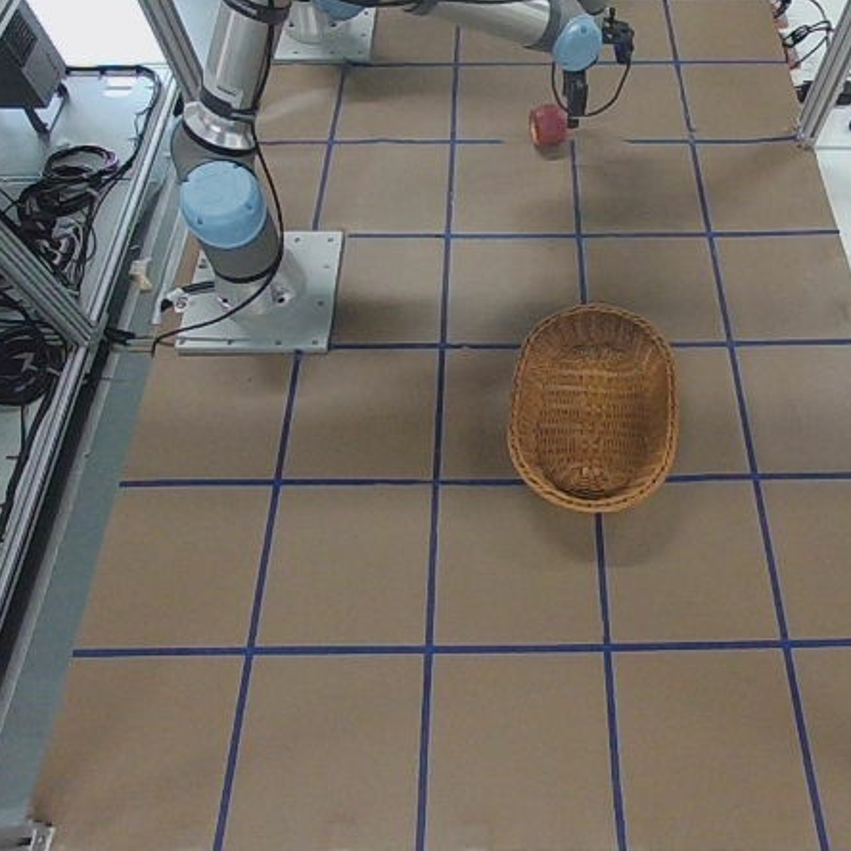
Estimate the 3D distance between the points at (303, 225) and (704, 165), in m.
0.777
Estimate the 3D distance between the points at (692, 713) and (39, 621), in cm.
163.8
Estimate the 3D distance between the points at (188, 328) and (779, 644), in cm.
102.6
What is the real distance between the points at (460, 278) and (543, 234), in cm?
17.8
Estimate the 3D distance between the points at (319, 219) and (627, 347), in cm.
62.4
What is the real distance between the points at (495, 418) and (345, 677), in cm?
42.2
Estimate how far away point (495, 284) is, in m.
1.246
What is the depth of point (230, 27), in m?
0.960
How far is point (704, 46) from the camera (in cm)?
156.6
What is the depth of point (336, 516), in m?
1.038
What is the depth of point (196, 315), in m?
1.195
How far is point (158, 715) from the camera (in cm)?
90.8
